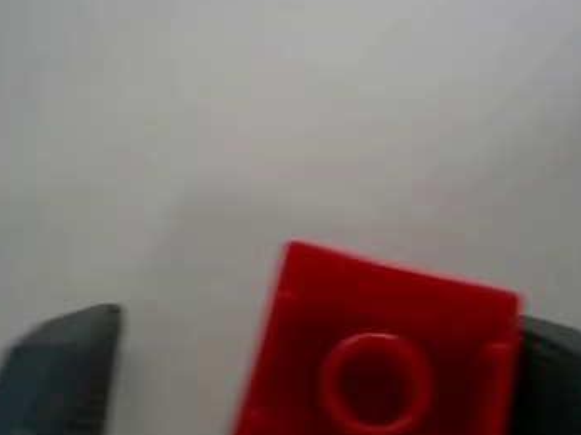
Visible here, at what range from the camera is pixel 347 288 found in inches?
3.54

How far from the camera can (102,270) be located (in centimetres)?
11.2

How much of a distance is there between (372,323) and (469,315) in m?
0.013

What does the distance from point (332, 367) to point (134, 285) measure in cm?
3.9

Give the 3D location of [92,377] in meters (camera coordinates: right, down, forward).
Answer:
(-0.026, 0.021, 0.083)

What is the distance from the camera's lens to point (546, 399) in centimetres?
8.2

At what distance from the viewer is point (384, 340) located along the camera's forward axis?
8.9cm

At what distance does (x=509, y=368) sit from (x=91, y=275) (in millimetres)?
68

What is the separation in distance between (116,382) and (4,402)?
3.6 cm

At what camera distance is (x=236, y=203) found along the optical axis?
11.6 centimetres

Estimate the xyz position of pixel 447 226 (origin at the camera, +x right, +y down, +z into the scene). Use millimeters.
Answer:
(26, 2, 113)

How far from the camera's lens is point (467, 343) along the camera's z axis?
89 mm

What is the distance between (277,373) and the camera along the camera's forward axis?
0.299ft

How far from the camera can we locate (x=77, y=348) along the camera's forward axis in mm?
80

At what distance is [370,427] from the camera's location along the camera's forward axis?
89mm

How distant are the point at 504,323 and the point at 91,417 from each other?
0.055 metres

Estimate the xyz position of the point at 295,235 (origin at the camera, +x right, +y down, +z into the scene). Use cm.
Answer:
(0.1, 0.3, 11.3)
